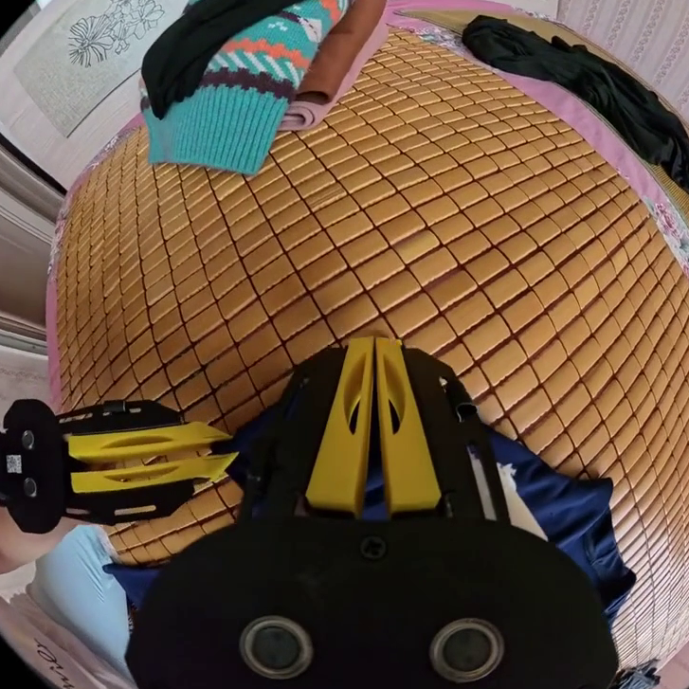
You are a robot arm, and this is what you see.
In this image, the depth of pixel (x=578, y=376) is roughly 6 in.
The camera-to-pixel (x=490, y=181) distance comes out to 8 in.
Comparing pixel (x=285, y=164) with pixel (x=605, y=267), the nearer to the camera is pixel (x=605, y=267).
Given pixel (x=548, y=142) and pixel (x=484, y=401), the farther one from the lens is pixel (x=548, y=142).
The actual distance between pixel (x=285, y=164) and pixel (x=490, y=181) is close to 8 in.
